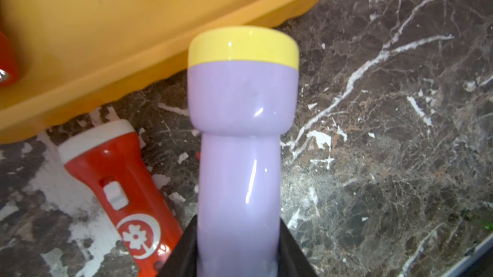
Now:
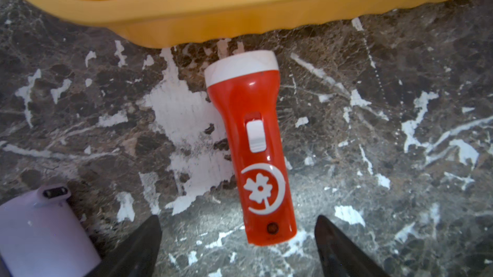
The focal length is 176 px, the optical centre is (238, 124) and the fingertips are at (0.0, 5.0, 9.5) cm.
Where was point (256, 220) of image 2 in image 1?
[143, 264]
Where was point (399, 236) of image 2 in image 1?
[291, 224]
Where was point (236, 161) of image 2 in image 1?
[110, 220]
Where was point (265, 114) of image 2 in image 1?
[120, 174]
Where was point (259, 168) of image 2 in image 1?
[129, 220]
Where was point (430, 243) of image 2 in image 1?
[317, 221]
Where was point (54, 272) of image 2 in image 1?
out of view
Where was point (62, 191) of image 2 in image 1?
out of view
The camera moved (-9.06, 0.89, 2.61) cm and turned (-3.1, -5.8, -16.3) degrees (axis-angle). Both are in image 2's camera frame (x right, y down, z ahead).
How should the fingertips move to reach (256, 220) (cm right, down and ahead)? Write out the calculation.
Same point in image 1: (143, 264)
Lens distortion: small
Without the rotation = (143, 264) rotated by (3.1, 5.8, 16.3) degrees = (137, 216)
Disparity in x = 137 - 256 = -119 px
Pixels from centre = 137 - 238 = -101 px
Depth = (focal length * move right - pixels from centre * move ahead) / disparity = (176 * (-9.06) - (-101) * 2.61) / (-119) = (-1594.56 - (-263.61)) / (-119) = -1330.95 / (-119) = 11.2 cm
Right of the camera ~ 1.2 cm
Down from the camera ~ 5.8 cm
From the fingertips = (right, down, depth) - fingertips = (1.2, 5.8, 11.2) - (0.0, 5.0, 9.5) = (1.2, 0.8, 1.7) cm
Between the fingers? maybe
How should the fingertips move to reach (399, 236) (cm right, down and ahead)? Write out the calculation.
Same point in image 1: (291, 224)
Lens distortion: small
Without the rotation = (291, 224) rotated by (3.1, 5.8, 16.3) degrees = (280, 228)
Disparity in x = 280 - 399 = -119 px
Pixels from centre = 280 - 238 = 42 px
Depth = (focal length * move right - pixels from centre * move ahead) / disparity = (176 * (-9.06) - 42 * 2.61) / (-119) = (-1594.56 - 109.62) / (-119) = -1704.18 / (-119) = 14.3 cm
Right of the camera ~ 13.2 cm
Down from the camera ~ 8.6 cm
From the fingertips = (right, down, depth) - fingertips = (13.2, 8.6, 14.3) - (0.0, 5.0, 9.5) = (13.2, 3.6, 4.8) cm
Between the fingers? no
